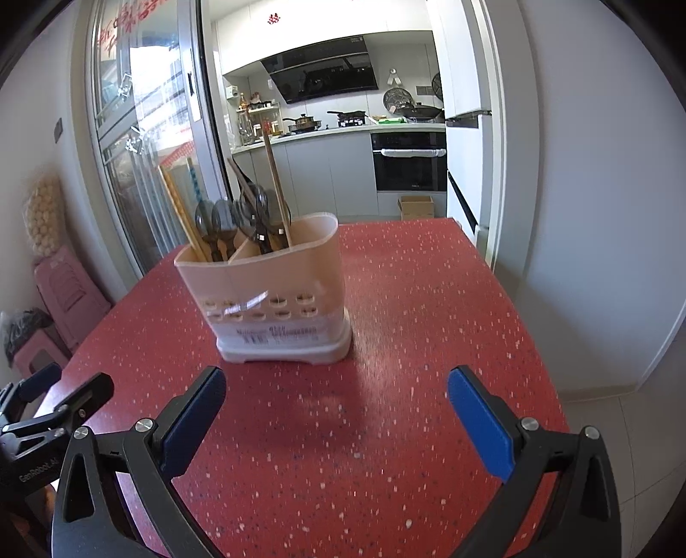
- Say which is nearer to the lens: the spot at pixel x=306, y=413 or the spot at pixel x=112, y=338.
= spot at pixel x=306, y=413
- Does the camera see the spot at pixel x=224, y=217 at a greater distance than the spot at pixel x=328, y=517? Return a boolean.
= True
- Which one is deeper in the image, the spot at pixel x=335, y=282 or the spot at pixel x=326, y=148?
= spot at pixel x=326, y=148
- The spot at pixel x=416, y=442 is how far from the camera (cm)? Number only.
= 18.3
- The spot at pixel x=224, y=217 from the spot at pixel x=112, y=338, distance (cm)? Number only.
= 34.7
